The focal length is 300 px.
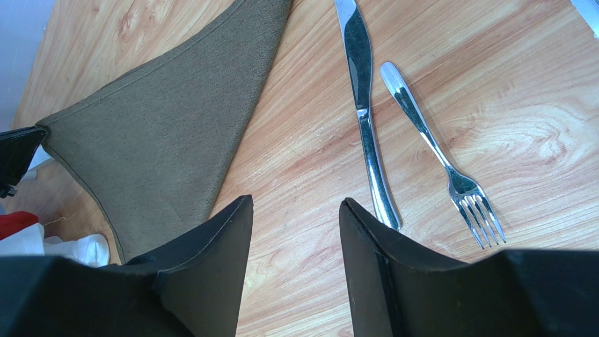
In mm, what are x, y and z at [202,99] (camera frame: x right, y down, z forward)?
(-112, -81, 364)

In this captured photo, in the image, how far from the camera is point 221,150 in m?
0.363

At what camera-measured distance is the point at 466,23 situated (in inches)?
8.60

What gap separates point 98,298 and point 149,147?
0.432 m

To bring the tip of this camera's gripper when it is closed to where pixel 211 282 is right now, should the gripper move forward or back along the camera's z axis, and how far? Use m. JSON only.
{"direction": "back", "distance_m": 0.068}

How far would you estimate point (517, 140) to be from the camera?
0.217 meters

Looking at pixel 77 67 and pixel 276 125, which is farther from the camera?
pixel 77 67

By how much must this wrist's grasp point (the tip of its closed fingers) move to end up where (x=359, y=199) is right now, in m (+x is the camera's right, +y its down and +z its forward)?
(0.062, 0.014, 0.138)

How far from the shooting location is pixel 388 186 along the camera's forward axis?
271mm

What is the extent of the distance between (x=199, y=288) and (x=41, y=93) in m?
0.697

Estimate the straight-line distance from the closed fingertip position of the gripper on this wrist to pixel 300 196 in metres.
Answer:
0.172

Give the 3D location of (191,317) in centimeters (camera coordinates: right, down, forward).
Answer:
(-2.4, 3.4, 6.8)

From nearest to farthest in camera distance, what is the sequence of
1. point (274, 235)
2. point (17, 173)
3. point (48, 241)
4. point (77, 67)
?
point (274, 235)
point (17, 173)
point (77, 67)
point (48, 241)

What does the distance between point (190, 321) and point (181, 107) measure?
1.168 feet

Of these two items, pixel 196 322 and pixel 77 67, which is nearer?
pixel 196 322

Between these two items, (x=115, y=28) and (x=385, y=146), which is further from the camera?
(x=115, y=28)

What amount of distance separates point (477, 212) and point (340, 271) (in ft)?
0.470

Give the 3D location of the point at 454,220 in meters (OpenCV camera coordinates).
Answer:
(0.132, 0.044, 0.249)

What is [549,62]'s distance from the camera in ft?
0.655

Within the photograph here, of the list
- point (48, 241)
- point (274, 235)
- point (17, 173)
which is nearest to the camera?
point (274, 235)

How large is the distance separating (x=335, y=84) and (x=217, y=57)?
0.147 m

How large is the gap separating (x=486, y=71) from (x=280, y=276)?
289mm

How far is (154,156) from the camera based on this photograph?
0.431m

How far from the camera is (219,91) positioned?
1.140ft

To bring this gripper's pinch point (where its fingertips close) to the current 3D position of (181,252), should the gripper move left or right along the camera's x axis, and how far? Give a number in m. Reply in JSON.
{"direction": "left", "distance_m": 0.030}

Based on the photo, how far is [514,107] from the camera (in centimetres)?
21.4

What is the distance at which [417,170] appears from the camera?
0.256 metres
